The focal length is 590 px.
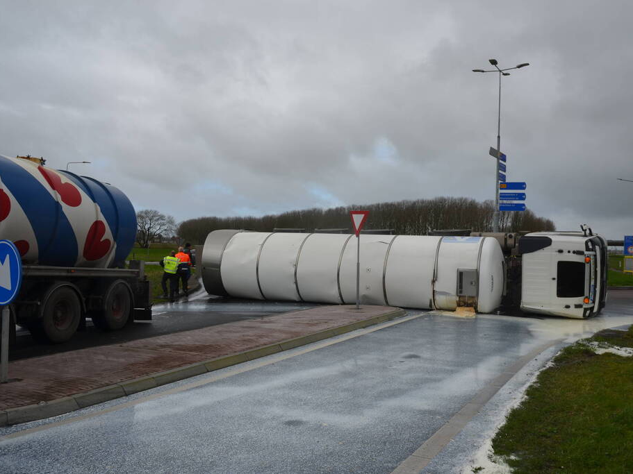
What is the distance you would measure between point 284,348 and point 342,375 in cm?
203

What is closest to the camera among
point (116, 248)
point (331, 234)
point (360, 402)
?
point (360, 402)

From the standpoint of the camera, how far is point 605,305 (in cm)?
1947

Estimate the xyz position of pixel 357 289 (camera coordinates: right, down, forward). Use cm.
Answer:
(103, 132, 1473)

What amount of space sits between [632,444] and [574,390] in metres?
2.02

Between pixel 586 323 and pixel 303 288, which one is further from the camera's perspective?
pixel 303 288

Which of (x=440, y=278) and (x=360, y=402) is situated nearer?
(x=360, y=402)

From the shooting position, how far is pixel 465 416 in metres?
5.90

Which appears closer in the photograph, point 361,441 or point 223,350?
point 361,441

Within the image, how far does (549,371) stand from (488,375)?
833 mm

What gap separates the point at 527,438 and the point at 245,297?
48.3ft

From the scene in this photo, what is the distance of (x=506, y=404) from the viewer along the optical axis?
6.32 m

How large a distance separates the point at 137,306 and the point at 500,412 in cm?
920

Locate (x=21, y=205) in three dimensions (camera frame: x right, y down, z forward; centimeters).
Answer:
(-482, -51, 974)

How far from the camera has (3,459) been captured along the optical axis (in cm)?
469

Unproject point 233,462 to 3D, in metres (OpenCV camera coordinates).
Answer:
(-0.64, 1.75, 4.59)

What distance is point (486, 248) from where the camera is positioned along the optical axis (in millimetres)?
15742

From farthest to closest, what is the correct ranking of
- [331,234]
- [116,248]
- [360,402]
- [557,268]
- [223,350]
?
[331,234]
[557,268]
[116,248]
[223,350]
[360,402]

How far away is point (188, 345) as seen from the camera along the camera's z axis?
9381 millimetres

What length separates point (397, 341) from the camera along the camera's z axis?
35.0 feet

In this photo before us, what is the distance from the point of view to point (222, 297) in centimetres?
2009

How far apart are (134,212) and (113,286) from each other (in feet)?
6.26

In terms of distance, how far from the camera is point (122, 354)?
8559 millimetres
